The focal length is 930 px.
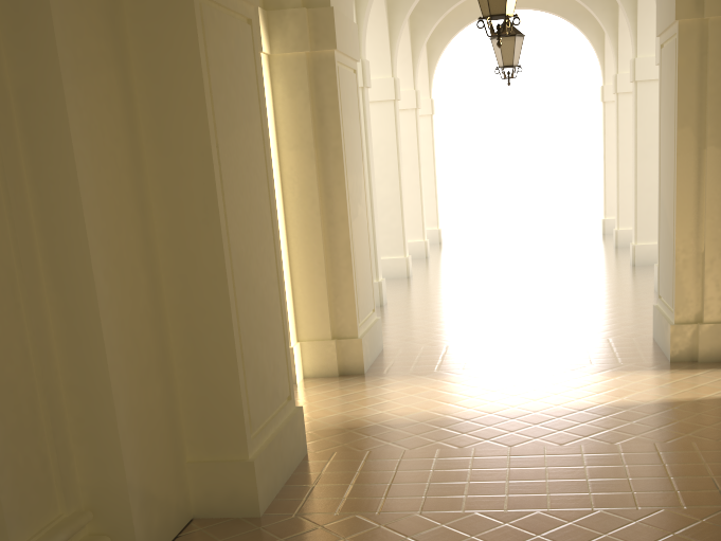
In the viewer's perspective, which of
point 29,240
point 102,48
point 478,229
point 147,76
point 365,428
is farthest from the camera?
point 478,229

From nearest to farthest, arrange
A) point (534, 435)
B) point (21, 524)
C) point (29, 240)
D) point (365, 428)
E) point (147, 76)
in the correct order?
1. point (21, 524)
2. point (29, 240)
3. point (147, 76)
4. point (534, 435)
5. point (365, 428)

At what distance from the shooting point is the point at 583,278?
17621mm

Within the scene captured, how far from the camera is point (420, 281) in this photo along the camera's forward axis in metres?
19.1

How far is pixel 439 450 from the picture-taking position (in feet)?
25.2

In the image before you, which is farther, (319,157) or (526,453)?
(319,157)

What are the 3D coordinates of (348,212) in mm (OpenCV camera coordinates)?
(-125, -641, 10792)

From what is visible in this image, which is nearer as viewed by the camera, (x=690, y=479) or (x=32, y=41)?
(x=32, y=41)

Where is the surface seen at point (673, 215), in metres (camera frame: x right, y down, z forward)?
(3.45, -0.60, 10.27)

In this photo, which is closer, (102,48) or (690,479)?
(102,48)

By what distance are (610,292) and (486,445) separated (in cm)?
861

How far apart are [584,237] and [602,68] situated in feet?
14.9

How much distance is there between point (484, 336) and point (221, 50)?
6.97 metres

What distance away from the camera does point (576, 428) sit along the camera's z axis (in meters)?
8.01

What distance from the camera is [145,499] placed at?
5811mm

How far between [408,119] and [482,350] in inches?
493

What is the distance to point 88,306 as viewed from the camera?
215 inches

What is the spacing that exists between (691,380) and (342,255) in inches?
162

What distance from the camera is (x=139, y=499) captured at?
5721mm

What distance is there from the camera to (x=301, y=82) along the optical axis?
10.6 meters

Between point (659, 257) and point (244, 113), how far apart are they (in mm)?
6391

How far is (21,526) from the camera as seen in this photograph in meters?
5.03

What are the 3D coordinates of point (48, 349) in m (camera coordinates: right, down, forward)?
(-1.80, 0.46, 5.45)
